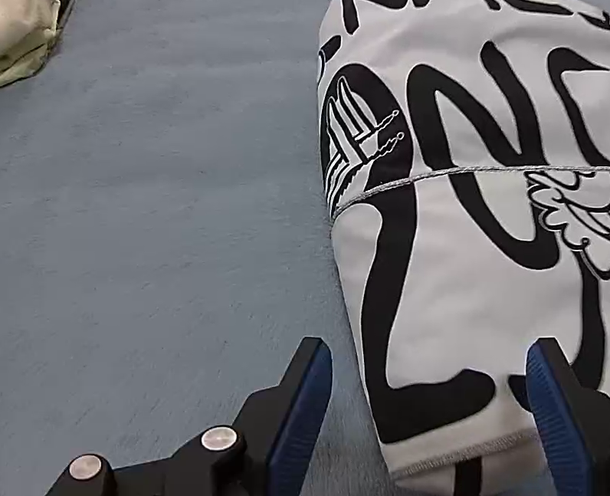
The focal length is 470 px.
Measure how far the blue bed cover seen at [119, 211] and the spot at pixel [126, 342] are from each other. -> 83 millimeters
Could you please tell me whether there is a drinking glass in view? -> No, there is no drinking glass in view.
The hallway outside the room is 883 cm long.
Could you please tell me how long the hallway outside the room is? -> The hallway outside the room is 883 cm long.
Is the blue bed cover seen at [119, 211] out past 200 millimeters from the camera? Write 1 for yes and 0 for no. -> 1
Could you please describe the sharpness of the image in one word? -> Soft
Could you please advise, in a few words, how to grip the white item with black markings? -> Pinch the fabric gently.
distance from the spot at pixel [259, 70] to the spot at pixel [432, 459]? -> 282 millimeters
